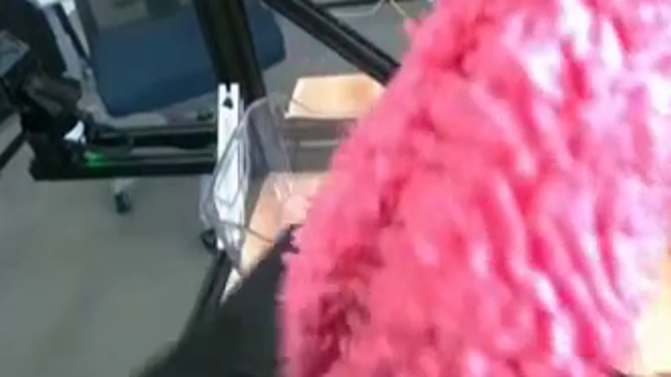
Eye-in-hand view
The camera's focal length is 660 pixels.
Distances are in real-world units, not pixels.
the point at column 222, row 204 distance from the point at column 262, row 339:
549 millimeters
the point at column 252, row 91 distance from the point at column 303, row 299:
561 millimeters
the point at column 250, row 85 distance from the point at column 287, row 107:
45 millimeters
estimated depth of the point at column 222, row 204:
608 millimeters
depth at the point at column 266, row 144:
602 millimeters
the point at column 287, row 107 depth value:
592 millimeters
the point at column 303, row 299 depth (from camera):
64 millimeters
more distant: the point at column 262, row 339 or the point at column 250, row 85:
the point at column 250, row 85
